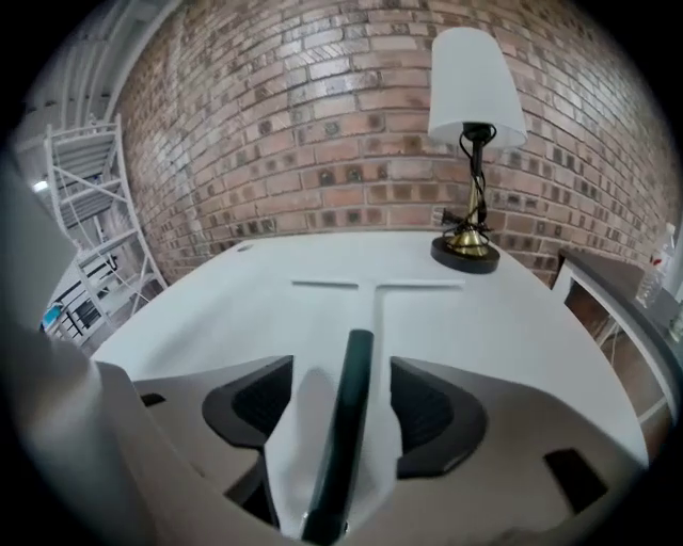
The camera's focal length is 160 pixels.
### Check if the point at x=437, y=306 is closer to camera than the point at x=463, y=279.
yes

### I'd like to know the distance between the point at x=455, y=325 and the point at x=272, y=170.
about 56.6 cm

### Which of these two is further from the camera: the point at x=217, y=179, the point at x=253, y=279?
the point at x=217, y=179

### Which object, the point at x=455, y=325 or the point at x=212, y=298, has more distance to the camera?
the point at x=212, y=298

### More than 30 cm between the camera and the point at x=272, y=170?
yes

### Let me check the distance from the point at x=463, y=279 to the point at x=212, y=298.
about 42.6 cm

